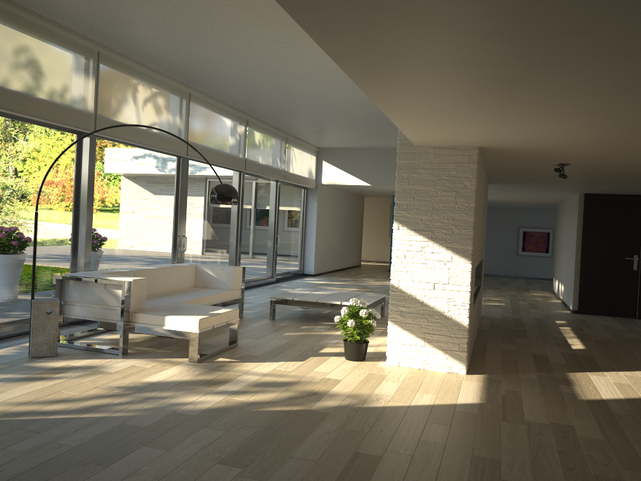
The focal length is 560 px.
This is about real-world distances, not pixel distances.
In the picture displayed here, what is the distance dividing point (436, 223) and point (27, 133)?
156 inches

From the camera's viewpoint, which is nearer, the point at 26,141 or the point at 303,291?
the point at 26,141

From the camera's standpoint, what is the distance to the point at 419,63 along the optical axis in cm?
250

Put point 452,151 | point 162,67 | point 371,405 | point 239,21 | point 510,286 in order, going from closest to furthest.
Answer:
point 371,405 → point 452,151 → point 239,21 → point 162,67 → point 510,286

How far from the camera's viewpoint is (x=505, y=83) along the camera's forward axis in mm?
2765

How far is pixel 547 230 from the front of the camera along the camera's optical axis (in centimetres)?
1600

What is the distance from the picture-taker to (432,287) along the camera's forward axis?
4.91m

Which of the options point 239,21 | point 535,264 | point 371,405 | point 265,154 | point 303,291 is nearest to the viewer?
point 371,405

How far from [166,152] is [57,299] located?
315 cm

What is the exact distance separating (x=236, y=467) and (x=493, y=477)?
4.20 feet

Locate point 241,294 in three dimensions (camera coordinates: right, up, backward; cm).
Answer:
(-99, -68, -711)

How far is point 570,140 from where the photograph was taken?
14.1ft

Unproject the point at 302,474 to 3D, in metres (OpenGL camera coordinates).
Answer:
(-0.09, -1.13, -2.74)

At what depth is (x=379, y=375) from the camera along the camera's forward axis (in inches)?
185

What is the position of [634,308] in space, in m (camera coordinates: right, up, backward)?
(4.96, -1.07, -8.92)

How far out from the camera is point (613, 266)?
9.01 meters

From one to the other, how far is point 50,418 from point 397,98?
2742 mm

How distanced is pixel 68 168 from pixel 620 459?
18.2 feet

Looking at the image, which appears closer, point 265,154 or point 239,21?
point 239,21

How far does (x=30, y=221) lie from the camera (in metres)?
5.54

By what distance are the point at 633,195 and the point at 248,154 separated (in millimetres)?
6279

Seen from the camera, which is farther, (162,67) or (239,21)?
(162,67)

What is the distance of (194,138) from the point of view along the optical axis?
8.04 meters
